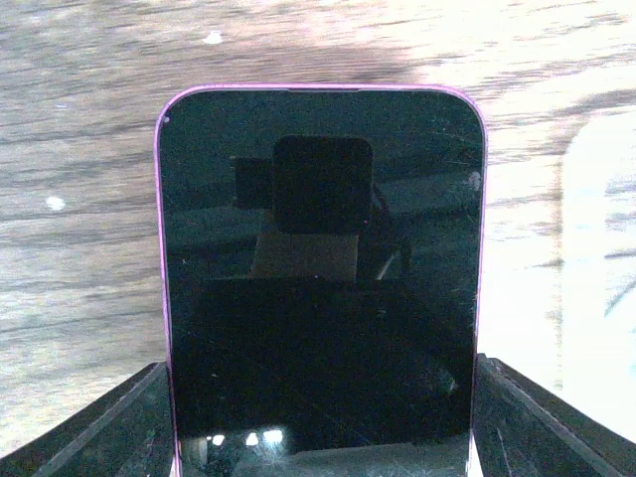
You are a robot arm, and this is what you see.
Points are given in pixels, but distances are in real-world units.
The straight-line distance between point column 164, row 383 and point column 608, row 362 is 13.3 centimeters.
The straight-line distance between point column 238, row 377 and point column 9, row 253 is 7.4 centimeters.
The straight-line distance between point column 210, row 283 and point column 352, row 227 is 3.3 centimeters.
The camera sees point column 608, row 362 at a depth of 12.4 centimeters.
